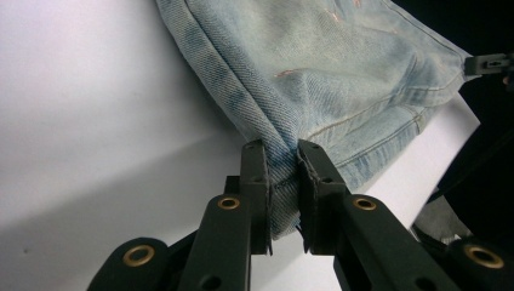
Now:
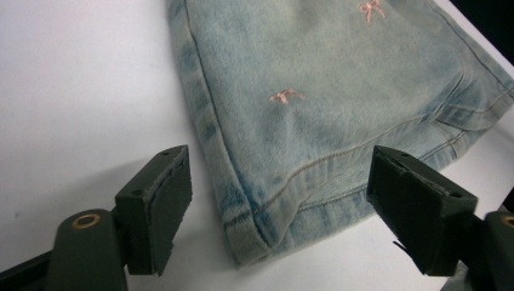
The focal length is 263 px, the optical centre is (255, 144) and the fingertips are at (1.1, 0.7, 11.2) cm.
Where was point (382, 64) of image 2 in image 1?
[352, 58]
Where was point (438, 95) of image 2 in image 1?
[402, 76]
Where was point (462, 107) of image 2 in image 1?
[418, 87]
